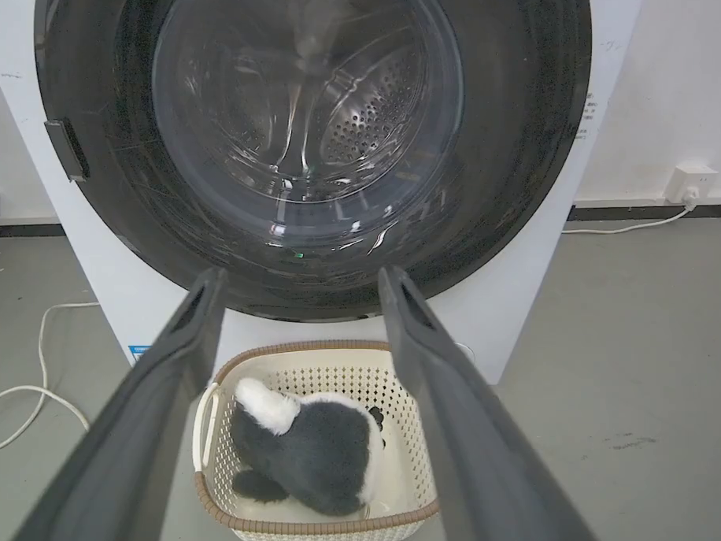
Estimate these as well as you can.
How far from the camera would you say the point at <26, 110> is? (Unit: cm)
35.7 cm
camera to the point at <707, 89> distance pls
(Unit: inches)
37.7 in
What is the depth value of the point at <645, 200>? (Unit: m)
1.117 m
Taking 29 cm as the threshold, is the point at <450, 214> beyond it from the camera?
Yes
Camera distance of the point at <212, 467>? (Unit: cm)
44.5 cm
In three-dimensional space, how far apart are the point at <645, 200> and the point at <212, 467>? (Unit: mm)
1248 mm
